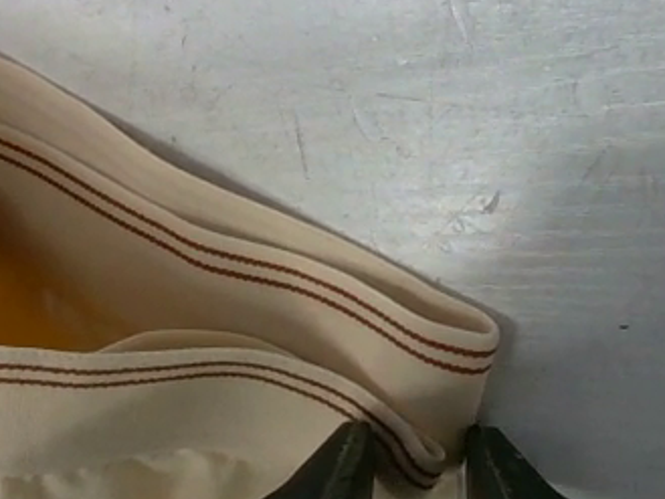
deeper of the spot at pixel [516, 356] and the spot at pixel [122, 150] = The spot at pixel [122, 150].
camera-nearest of the spot at pixel [65, 453] and the spot at pixel [463, 344] = The spot at pixel [463, 344].
the spot at pixel [415, 126] observed depth = 128 millimeters.
lens-to-spot at pixel [233, 35] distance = 140 millimeters.
depth reading for the spot at pixel [476, 287] = 133 millimeters.
distance from the spot at pixel [516, 356] to the spot at pixel [476, 287] = 14 millimeters.
